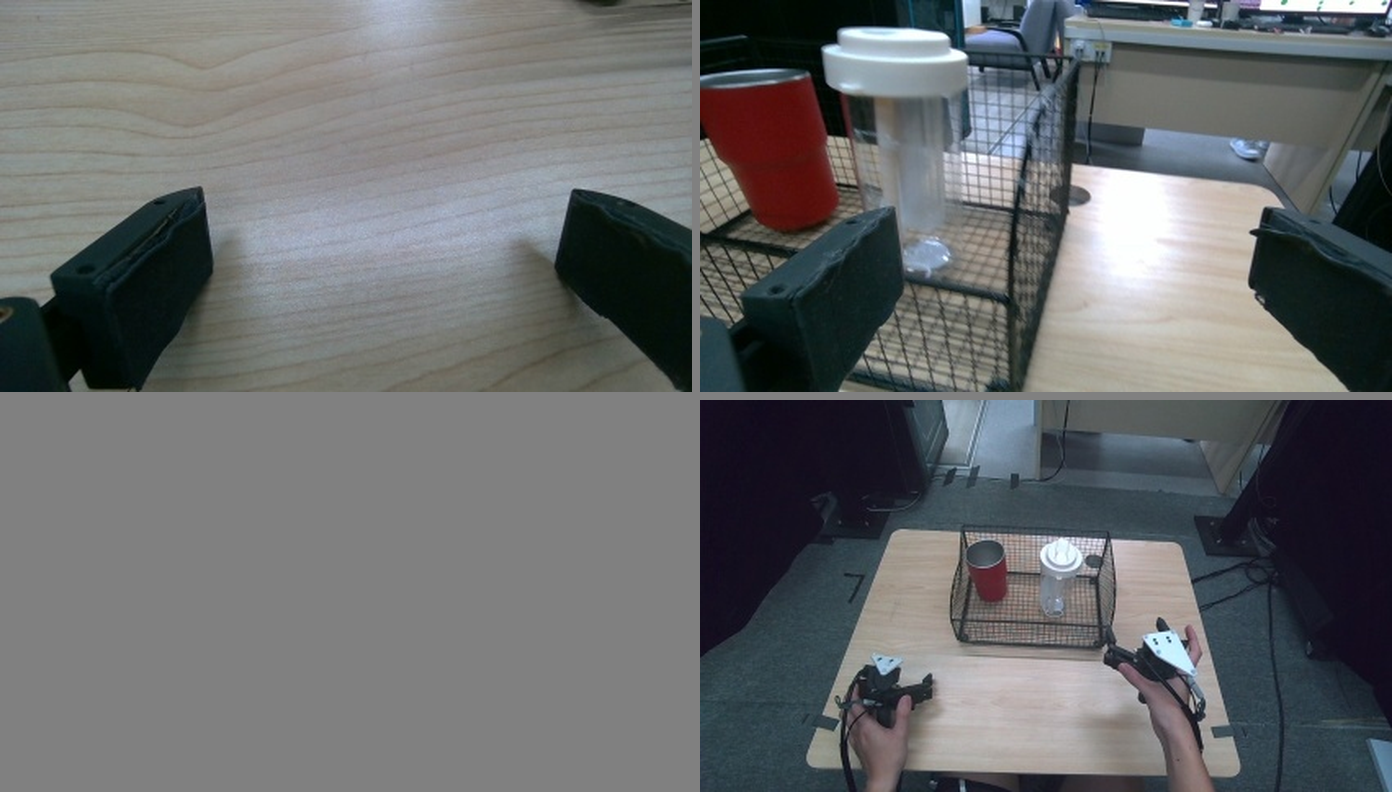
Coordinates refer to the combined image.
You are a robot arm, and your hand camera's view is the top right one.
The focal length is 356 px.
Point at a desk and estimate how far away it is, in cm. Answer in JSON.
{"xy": [1222, 80], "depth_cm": 141.9}
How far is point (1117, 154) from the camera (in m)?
2.110
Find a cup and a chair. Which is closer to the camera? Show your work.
Cup: pixel (777, 147), depth ~ 28.7 cm
Chair: pixel (1027, 31), depth ~ 322.1 cm
Compare the depths: 28.7 < 322.1
Answer: cup
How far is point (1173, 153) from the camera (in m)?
2.151
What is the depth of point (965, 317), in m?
0.263
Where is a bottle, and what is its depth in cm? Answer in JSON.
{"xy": [903, 154], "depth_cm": 21.8}
